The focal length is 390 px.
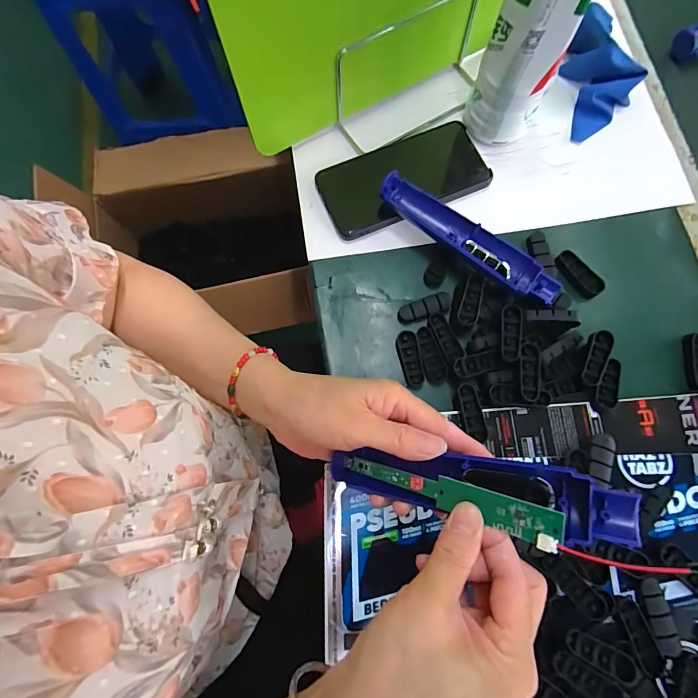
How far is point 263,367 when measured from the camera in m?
0.277

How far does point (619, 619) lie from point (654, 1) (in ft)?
2.204

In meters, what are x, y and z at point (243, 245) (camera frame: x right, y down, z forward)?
(-0.302, -0.298, 1.129)

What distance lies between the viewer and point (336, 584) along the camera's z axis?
28.7 cm

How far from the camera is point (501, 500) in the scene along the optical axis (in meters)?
0.212

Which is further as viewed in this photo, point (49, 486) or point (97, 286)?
point (97, 286)

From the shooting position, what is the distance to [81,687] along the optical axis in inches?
6.40

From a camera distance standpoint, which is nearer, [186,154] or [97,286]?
[97,286]

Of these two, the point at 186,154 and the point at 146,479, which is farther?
the point at 186,154

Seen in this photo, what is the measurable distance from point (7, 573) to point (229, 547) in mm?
163

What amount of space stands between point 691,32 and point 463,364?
1.442 feet

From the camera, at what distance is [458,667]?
0.180 meters

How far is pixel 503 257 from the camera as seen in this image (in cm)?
34.5

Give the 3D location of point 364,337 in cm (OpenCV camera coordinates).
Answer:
(1.4, -1.1, 35.1)

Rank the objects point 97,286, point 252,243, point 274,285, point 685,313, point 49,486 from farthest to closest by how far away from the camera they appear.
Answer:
point 252,243, point 274,285, point 685,313, point 97,286, point 49,486

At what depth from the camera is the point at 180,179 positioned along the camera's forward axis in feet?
3.085

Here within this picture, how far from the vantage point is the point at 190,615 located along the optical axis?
21.2cm

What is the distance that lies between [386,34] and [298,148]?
0.121 metres

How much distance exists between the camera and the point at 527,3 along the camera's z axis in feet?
0.908

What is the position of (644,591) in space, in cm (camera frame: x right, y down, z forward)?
(21.1, 17.4, 28.2)

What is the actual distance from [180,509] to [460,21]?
460 millimetres

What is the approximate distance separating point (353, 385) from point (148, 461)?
4.96 inches

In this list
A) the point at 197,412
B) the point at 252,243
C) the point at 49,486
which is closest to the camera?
the point at 49,486
